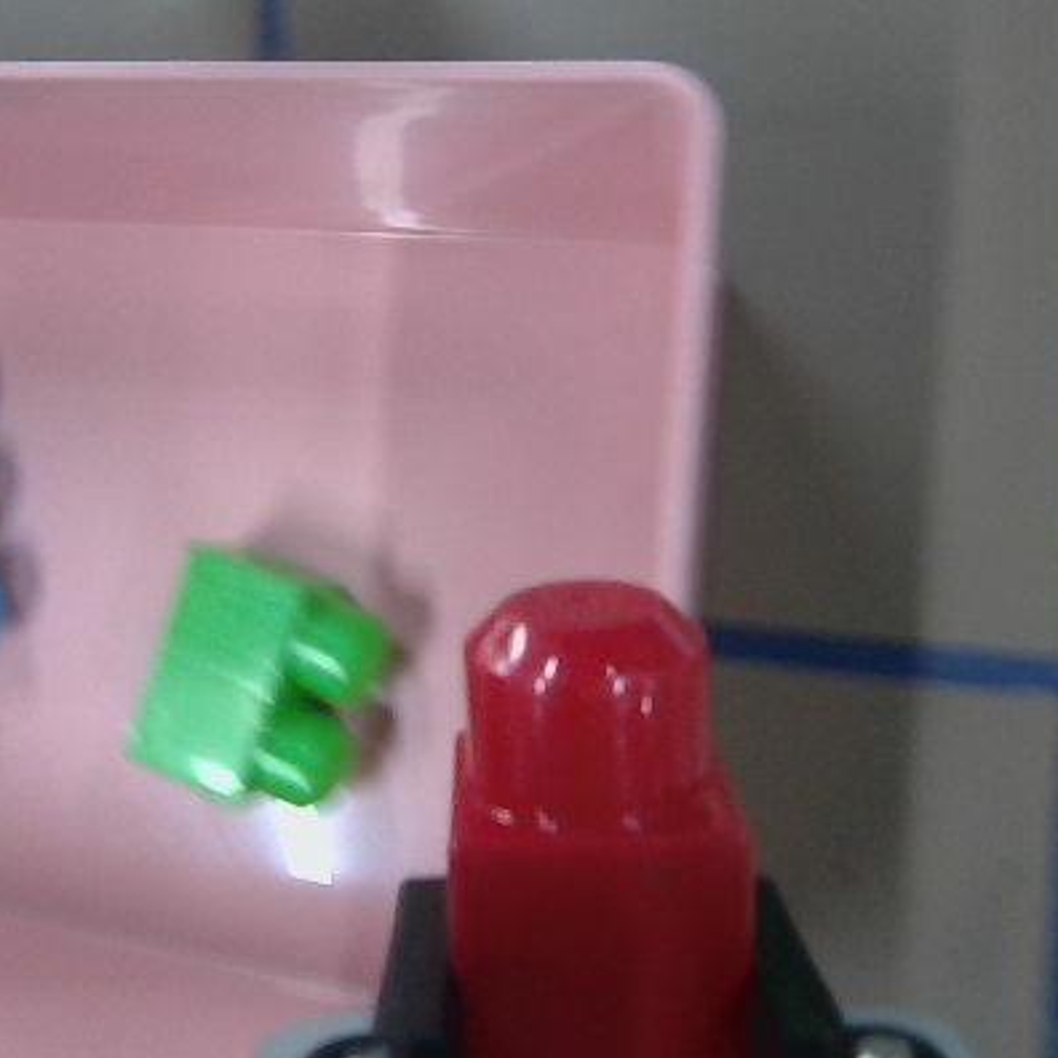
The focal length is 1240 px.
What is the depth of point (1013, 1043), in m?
0.311
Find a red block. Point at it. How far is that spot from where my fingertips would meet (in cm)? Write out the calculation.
Where the fingertips would meet: at (586, 956), depth ~ 16.0 cm
Red block: at (597, 883), depth ~ 12.5 cm
Ahead = object depth - fingertip depth = 12.5 - 16.0 = -3.5 cm
Right of the fingertips ~ -0.2 cm
Down from the fingertips ~ -2.0 cm
Total distance = sqrt(ahead**2 + right**2 + down**2) = sqrt((-3.5)**2 + (-0.2)**2 + (-2.0)**2) = 4.0 cm
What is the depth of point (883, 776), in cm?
32.4
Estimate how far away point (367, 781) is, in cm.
35.5
